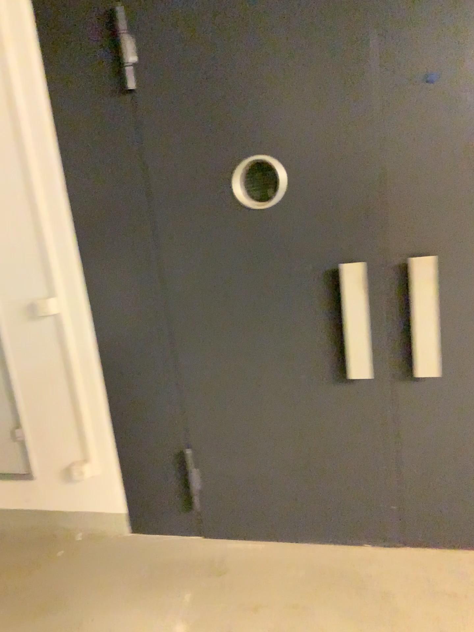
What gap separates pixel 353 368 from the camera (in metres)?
1.99

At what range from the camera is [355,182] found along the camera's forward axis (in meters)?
1.88

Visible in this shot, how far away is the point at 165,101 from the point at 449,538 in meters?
2.06

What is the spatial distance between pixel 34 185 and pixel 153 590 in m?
1.71

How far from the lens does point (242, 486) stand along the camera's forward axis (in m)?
2.30

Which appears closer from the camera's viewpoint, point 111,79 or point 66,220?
point 111,79

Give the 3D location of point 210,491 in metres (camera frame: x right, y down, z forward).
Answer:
(-0.12, 0.81, 2.35)

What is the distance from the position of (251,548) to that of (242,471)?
332 mm

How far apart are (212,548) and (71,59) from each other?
2.10m

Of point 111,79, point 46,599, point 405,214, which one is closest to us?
point 405,214

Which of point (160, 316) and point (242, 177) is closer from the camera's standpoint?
point (242, 177)

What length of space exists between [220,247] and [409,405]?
96cm

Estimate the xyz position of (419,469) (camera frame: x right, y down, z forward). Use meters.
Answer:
(0.73, 0.64, 2.09)

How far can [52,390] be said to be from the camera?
2.40 m

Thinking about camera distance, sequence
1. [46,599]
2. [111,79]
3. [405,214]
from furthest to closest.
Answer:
[46,599] → [111,79] → [405,214]

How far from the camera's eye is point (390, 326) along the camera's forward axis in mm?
1971

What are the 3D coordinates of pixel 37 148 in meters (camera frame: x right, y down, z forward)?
(-0.80, -0.65, 2.12)

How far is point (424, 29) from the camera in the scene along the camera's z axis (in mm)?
1714

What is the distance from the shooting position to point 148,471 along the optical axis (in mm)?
2398

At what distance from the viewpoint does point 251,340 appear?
2121 mm

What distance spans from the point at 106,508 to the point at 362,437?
1.28 m

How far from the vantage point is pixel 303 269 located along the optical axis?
2.00 meters
